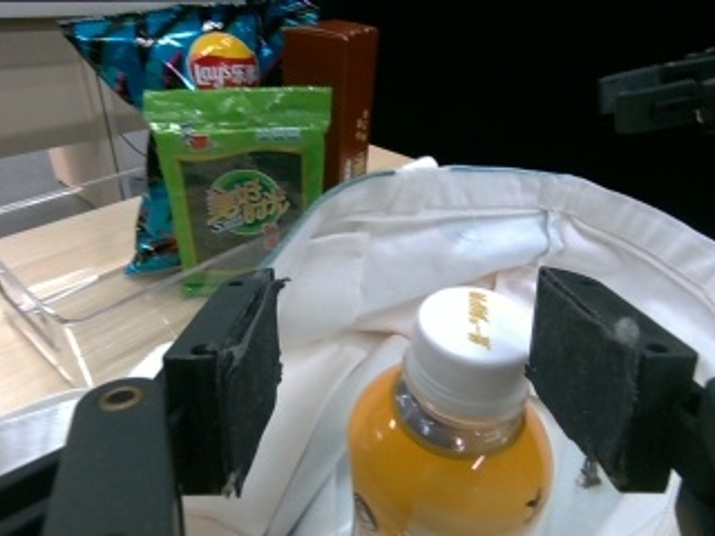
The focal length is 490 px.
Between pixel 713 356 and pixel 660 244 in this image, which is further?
pixel 660 244

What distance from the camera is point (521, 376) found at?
0.392 feet

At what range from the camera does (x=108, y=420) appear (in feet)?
0.205

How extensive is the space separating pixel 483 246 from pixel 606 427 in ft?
0.775

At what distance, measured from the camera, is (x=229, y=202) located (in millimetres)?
344

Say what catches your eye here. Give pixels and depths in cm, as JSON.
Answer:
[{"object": "orange bottle", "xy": [452, 445], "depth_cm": 12.3}]

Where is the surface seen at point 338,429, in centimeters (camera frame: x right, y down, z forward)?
(-1.0, 8.9, 26.8)

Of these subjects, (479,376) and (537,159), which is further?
(537,159)

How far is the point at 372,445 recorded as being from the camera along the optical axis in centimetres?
13.4

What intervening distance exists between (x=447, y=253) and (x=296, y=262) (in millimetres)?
123

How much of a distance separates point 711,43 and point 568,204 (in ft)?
2.822

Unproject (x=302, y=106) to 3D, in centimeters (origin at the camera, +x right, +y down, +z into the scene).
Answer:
(-3.6, -10.7, 32.2)

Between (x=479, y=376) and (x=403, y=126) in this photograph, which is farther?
(x=403, y=126)

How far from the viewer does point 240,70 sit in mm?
350

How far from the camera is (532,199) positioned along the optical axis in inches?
12.23

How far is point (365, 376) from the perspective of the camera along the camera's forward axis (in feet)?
0.983

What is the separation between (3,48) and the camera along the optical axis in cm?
124.1
